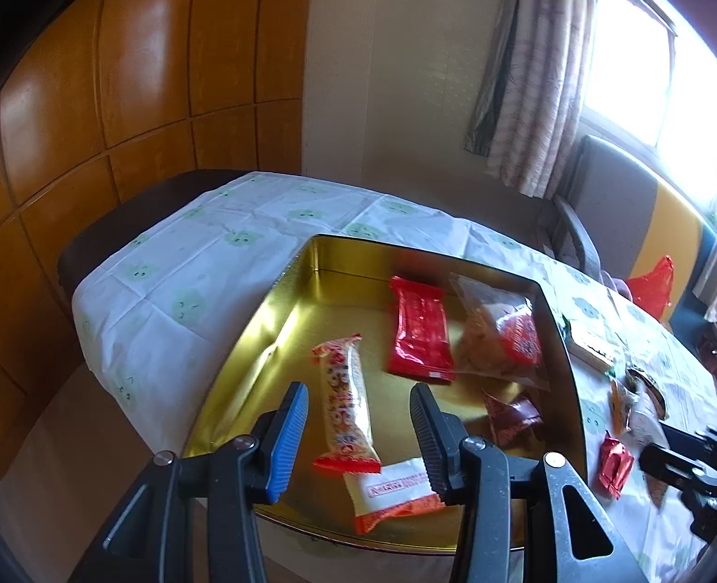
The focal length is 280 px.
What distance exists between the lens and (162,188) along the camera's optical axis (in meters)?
0.619

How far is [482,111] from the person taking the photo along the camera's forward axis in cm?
97.2

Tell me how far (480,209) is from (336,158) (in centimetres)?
86.3

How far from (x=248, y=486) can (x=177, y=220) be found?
0.545m

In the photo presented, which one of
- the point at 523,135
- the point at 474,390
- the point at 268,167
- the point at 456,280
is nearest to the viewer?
the point at 474,390

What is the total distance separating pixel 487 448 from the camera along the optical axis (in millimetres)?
69

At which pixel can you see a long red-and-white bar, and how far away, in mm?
[346, 407], 183 mm

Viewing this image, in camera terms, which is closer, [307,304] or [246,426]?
[246,426]

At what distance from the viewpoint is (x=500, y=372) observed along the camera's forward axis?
0.719 feet

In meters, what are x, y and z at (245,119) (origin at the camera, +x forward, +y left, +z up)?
(1.096, 0.543, 0.850)

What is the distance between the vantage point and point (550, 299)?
1.147 feet

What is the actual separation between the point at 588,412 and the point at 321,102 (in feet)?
5.719

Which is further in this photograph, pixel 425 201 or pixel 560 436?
pixel 425 201

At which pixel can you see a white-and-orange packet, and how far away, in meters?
[392, 491], 0.149 meters

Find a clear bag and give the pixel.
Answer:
(496,334)

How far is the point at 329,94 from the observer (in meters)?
1.301

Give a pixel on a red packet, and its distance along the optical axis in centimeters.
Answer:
[421,332], 26.0 centimeters

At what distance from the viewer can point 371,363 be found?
25.0cm

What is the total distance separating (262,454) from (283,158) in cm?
169.4

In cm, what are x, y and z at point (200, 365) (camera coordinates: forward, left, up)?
(23.1, 15.2, -6.8)

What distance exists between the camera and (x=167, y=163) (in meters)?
0.841
